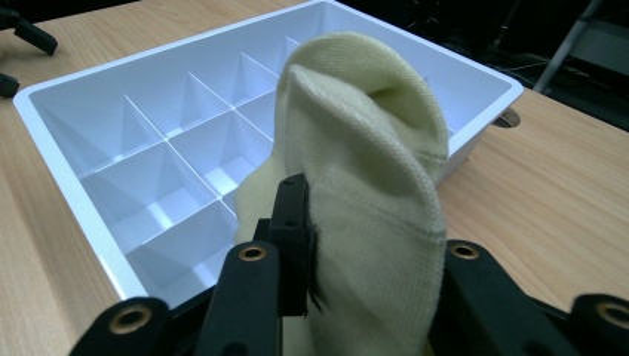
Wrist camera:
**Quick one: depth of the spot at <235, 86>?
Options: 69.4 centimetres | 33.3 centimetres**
33.3 centimetres

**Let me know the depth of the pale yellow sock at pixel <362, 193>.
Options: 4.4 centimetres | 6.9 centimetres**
6.9 centimetres

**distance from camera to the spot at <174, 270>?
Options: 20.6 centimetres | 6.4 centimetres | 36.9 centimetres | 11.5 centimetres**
20.6 centimetres

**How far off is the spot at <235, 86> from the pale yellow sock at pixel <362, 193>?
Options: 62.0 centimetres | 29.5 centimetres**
29.5 centimetres

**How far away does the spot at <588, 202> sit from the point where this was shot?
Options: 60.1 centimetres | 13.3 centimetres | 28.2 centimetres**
28.2 centimetres

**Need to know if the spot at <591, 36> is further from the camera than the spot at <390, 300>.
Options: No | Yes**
Yes

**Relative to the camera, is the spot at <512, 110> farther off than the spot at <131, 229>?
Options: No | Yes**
Yes

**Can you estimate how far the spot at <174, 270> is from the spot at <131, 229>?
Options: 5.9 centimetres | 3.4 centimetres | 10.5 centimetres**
5.9 centimetres

